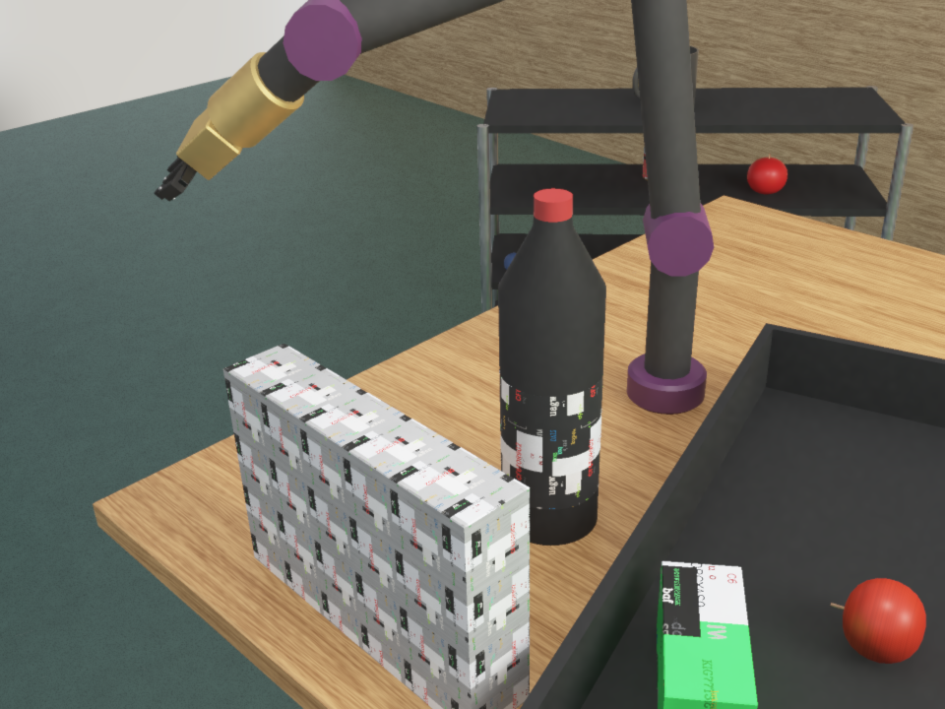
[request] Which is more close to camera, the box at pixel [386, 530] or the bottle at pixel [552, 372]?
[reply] box
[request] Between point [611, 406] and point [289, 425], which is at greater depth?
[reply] point [611, 406]
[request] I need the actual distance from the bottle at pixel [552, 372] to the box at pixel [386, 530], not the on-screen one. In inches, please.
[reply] 7.9
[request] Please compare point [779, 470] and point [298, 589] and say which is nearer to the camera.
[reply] point [298, 589]
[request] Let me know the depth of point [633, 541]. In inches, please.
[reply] 31.8
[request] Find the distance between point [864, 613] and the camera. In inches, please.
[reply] 30.1
